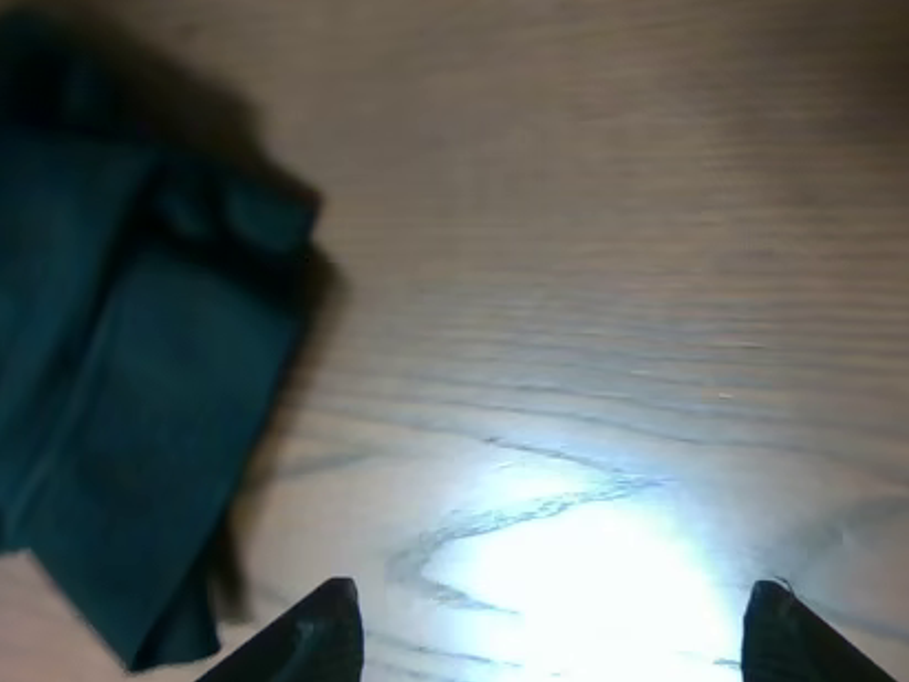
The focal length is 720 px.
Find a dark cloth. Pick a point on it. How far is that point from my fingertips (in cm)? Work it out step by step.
Where the fingertips would meet: pixel (552, 637), depth: about 9.5 cm
Dark cloth: pixel (82, 268), depth: about 24.6 cm
Forward = object depth - fingertip depth = 24.6 - 9.5 = 15.1 cm
Right of the fingertips: about -16.3 cm
Down from the fingertips: about -7.1 cm
Distance = sqrt(forward^2 + right^2 + down^2) = sqrt(15.1^2 + (-16.3)^2 + (-7.1)^2) = 23.3 cm
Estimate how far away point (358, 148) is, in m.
0.26
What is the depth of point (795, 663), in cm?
7.7
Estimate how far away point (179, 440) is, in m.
0.26
